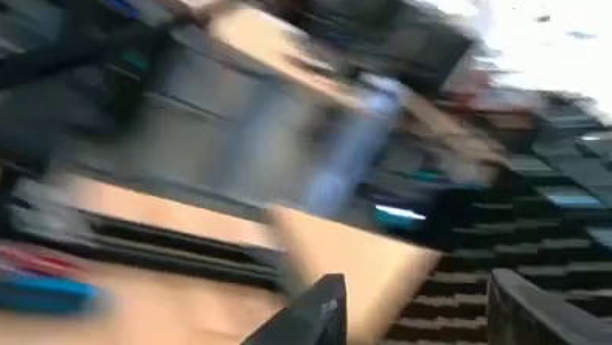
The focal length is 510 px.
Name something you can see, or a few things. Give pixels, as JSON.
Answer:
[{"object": "board", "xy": [354, 271]}]

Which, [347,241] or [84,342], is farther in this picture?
[347,241]

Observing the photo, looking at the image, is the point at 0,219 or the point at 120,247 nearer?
the point at 0,219

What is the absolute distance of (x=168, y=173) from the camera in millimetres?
2511

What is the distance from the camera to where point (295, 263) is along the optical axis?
839 mm

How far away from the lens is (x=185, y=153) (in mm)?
2818

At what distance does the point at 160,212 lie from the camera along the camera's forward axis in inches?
29.69

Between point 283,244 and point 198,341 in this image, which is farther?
point 283,244

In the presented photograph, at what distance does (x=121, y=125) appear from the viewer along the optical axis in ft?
8.366

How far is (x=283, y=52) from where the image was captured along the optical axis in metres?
2.267

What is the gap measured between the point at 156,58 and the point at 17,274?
2182 mm

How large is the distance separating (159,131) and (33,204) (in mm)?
2393

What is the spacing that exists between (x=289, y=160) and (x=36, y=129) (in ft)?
8.655

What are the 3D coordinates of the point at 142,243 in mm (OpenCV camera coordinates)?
(-205, 91, 657)

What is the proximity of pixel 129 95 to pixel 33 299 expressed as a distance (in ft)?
7.045

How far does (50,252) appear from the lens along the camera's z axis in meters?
0.560

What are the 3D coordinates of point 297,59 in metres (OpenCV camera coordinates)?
(-0.029, -0.501, 2.315)

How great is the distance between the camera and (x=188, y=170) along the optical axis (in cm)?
265.2
